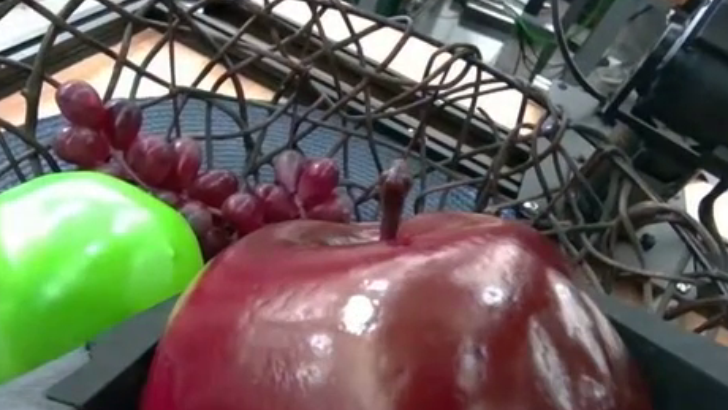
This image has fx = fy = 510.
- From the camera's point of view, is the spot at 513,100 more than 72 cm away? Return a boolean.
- False
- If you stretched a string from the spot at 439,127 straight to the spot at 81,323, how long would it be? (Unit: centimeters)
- 28.0 cm
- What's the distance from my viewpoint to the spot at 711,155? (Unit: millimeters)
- 288 mm
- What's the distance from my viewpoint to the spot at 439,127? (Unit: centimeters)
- 37.3 cm
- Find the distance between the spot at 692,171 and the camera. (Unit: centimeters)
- 30.1 cm
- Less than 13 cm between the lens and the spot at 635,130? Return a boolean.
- False
